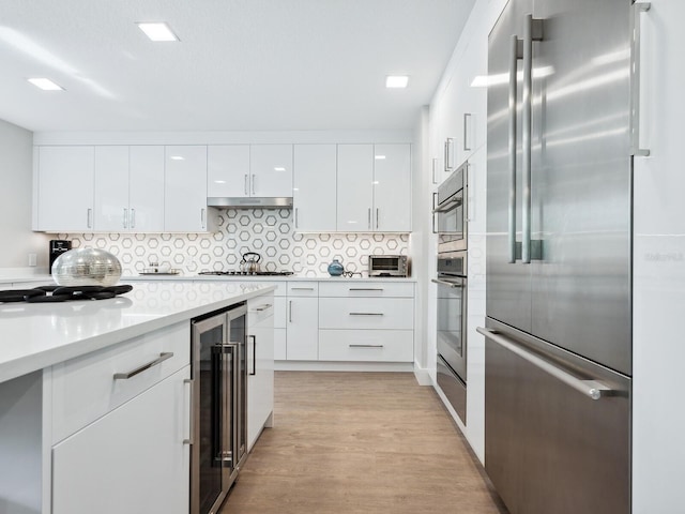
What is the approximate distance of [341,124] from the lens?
4.30 meters

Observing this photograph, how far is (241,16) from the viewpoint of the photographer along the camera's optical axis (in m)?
2.42

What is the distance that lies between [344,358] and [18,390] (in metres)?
3.57

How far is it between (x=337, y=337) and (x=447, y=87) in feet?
7.86

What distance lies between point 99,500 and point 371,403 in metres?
2.49

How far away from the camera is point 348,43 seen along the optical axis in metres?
2.70

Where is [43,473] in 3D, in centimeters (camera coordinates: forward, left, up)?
(70, 48, -35)

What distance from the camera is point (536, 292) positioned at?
4.48 feet

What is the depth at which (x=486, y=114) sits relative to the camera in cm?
196

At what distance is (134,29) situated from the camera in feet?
8.39

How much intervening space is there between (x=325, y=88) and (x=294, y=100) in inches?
14.4

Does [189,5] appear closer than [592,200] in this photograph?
No

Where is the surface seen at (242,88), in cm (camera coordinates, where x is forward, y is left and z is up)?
(341, 78, 132)

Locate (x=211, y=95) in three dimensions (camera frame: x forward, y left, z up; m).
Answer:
(3.58, 1.08, 1.32)

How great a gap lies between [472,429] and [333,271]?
2543 millimetres

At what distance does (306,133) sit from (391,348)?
2324mm

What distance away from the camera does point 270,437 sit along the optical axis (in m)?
2.49

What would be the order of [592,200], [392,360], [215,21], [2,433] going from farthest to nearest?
[392,360] > [215,21] > [592,200] > [2,433]

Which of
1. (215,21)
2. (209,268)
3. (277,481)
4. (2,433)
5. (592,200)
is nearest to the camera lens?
(2,433)

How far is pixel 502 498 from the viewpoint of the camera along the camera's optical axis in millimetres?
1695

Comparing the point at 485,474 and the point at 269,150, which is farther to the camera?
the point at 269,150

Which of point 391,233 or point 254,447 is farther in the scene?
point 391,233

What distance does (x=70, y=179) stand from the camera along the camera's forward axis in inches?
181
